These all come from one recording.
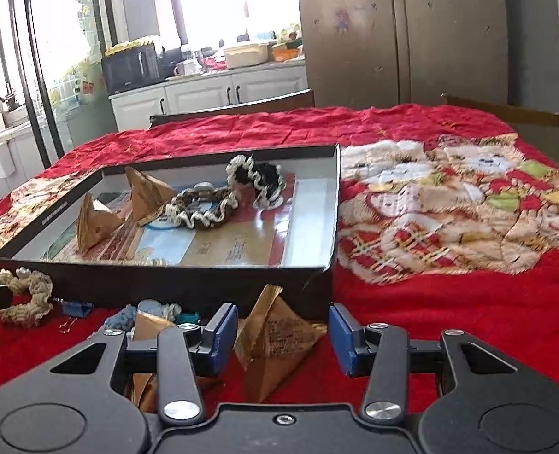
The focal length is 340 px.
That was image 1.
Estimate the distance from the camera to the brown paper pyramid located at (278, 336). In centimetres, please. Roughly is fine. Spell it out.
Sixteen centimetres
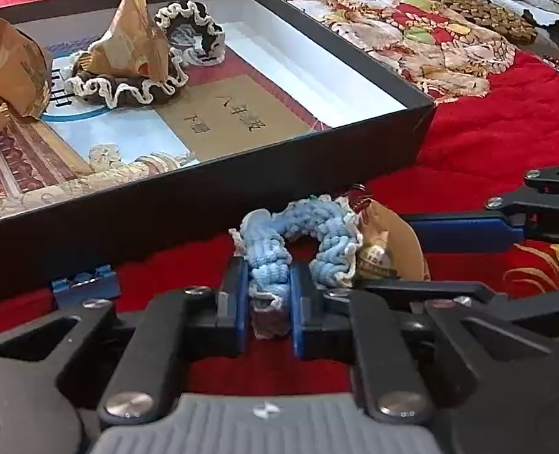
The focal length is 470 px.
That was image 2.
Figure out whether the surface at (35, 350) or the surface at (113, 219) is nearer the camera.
The surface at (35, 350)
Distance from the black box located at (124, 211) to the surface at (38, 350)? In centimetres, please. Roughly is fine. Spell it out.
Nine centimetres
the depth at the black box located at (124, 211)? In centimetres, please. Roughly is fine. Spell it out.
Sixteen centimetres
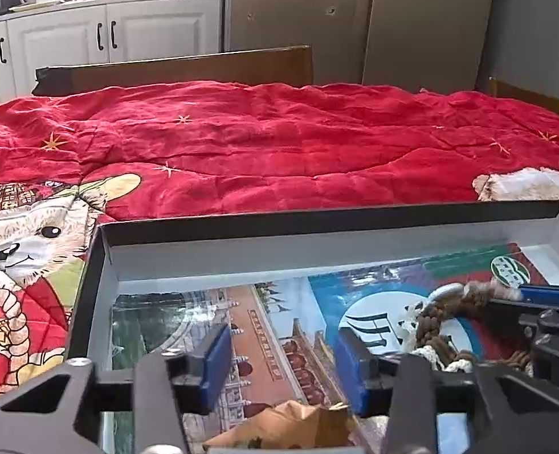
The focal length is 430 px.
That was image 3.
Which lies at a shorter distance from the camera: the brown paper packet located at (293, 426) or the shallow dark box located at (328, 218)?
The brown paper packet
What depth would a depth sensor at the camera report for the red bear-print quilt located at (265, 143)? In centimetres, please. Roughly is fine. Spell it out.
Thirty-eight centimetres
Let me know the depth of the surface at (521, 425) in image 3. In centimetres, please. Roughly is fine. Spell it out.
Six centimetres
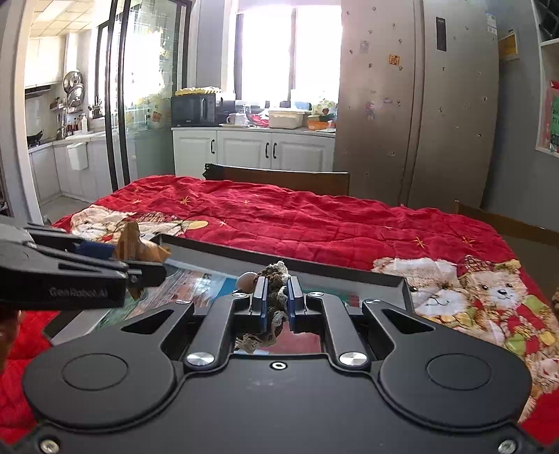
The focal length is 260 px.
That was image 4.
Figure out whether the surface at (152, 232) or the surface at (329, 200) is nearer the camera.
The surface at (152, 232)
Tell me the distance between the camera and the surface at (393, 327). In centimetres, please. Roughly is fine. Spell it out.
Seven centimetres
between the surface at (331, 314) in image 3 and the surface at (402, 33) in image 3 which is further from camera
The surface at (402, 33) in image 3
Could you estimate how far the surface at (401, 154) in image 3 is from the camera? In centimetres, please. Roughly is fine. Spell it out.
Thirty-eight centimetres
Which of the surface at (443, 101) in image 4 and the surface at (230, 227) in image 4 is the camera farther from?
The surface at (443, 101) in image 4
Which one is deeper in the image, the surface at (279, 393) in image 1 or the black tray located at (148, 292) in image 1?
The black tray located at (148, 292) in image 1
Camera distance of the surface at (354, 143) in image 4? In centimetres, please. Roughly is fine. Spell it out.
One hundred twenty-seven centimetres
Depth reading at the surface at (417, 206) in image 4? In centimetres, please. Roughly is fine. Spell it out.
One hundred twenty-seven centimetres
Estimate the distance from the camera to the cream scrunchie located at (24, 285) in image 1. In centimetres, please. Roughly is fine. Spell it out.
Twenty-three centimetres
